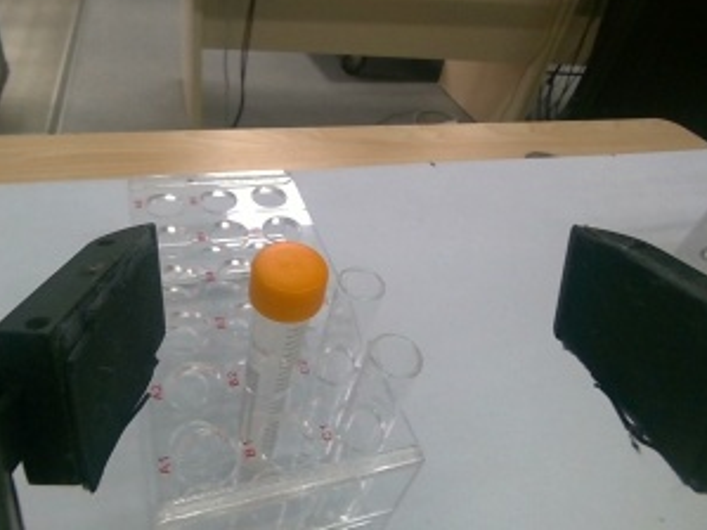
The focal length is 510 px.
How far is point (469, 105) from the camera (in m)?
2.095
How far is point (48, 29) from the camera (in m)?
2.257
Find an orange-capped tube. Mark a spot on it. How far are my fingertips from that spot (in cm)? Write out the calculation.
Where the fingertips would meet: pixel (353, 275), depth ≈ 11.2 cm
Orange-capped tube: pixel (287, 282), depth ≈ 13.3 cm
Forward = object depth − fingertip depth = 13.3 − 11.2 = 2.1 cm
Right of the fingertips ≈ -1.5 cm
Down from the fingertips ≈ 0.3 cm
Distance = √(forward² + right² + down²) = √(2.1² + (-1.5)² + 0.3²) = 2.6 cm
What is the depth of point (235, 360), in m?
0.172
